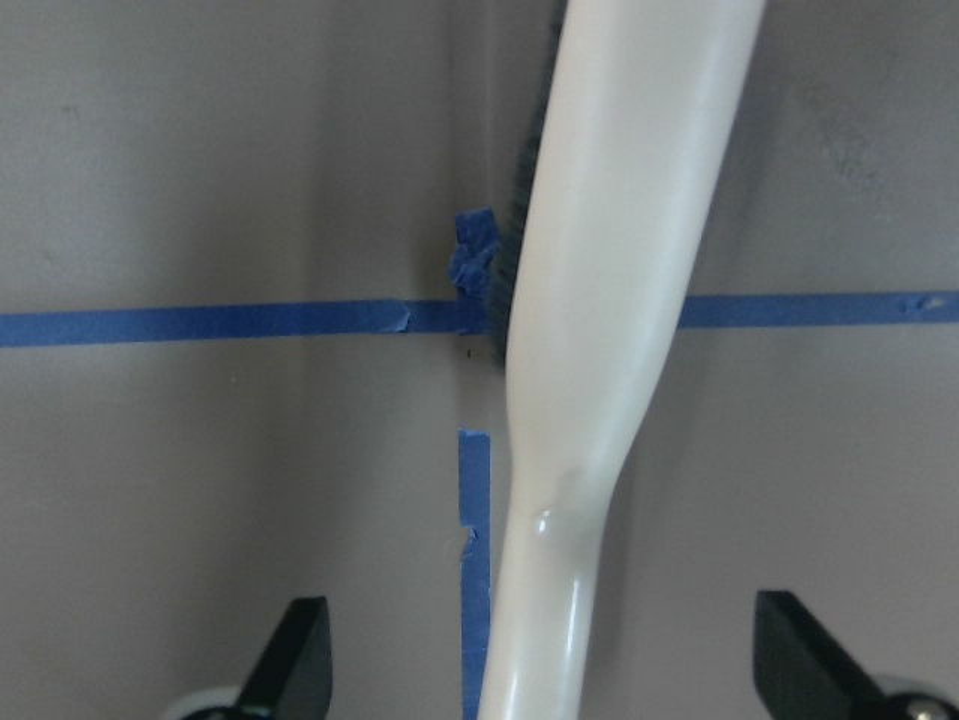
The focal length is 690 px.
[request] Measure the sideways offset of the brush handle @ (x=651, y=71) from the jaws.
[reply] right 2.2 centimetres
